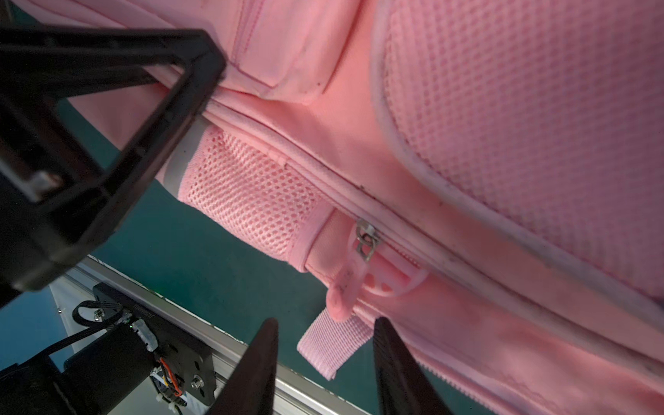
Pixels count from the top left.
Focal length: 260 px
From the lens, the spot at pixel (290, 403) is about 21.7 centimetres away.
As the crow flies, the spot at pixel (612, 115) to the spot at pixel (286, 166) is 10.2 centimetres.
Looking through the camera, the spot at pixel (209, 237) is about 20.0 centimetres away.
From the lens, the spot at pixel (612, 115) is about 6.8 centimetres away.
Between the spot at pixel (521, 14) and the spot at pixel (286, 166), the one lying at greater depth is the spot at pixel (286, 166).
